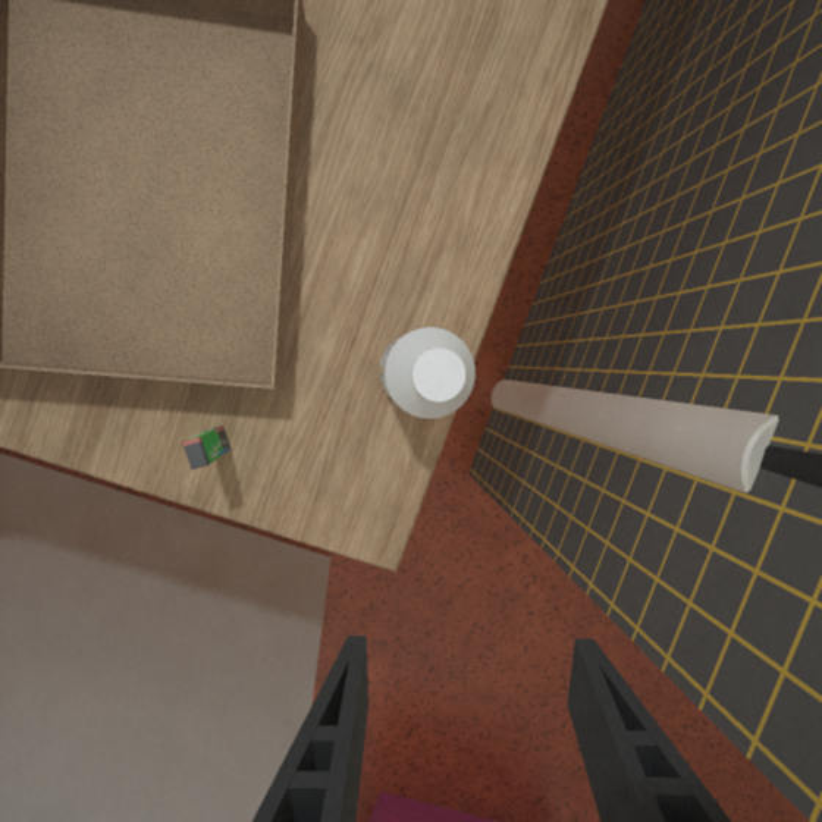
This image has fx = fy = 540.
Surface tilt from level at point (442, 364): 0°
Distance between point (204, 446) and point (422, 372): 16cm
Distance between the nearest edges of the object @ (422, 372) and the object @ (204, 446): 12cm
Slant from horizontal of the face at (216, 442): 90°
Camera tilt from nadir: 8°
